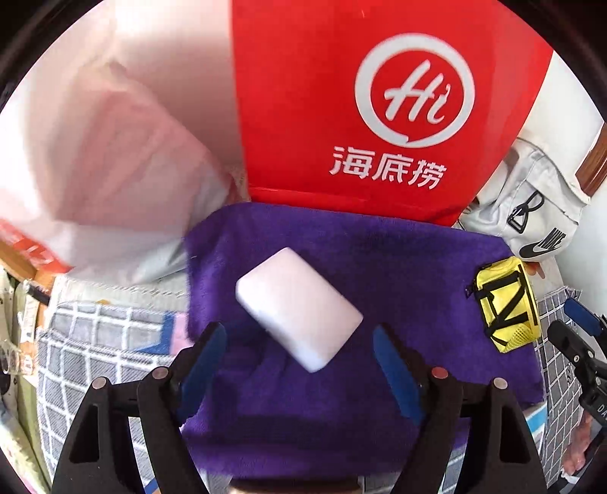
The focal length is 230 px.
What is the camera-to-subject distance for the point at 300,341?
14.6 centimetres

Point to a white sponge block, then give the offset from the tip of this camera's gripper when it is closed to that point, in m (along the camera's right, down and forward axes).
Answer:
(299,308), offset (0.000, -0.006, 0.023)

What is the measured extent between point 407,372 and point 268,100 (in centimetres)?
15.8

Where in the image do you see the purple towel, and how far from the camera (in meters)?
(398, 258), 0.219 meters

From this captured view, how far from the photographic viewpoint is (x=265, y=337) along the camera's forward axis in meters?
0.173

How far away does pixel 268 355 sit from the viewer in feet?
0.551

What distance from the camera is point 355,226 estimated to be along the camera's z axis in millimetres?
203

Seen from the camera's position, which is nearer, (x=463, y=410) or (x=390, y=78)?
(x=463, y=410)

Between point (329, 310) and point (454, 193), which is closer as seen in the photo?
point (329, 310)

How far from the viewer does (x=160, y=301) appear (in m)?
0.184

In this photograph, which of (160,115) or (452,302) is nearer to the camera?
(160,115)

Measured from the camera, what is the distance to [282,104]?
0.119 meters

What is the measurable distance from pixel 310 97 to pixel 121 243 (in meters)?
0.151

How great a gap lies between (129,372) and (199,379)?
0.145 meters

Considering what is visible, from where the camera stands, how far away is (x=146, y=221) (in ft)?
0.421

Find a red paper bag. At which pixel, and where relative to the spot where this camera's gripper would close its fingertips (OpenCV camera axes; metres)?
(303,113), offset (0.003, -0.129, -0.005)

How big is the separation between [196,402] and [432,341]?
0.202 metres

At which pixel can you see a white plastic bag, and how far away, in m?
(113, 171), 0.089 m

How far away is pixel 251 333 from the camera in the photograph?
167mm

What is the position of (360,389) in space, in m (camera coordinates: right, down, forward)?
(0.048, 0.099, 0.163)

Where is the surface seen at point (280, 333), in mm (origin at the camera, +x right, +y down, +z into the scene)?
(-13, 46, 151)

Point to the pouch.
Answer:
(507, 304)
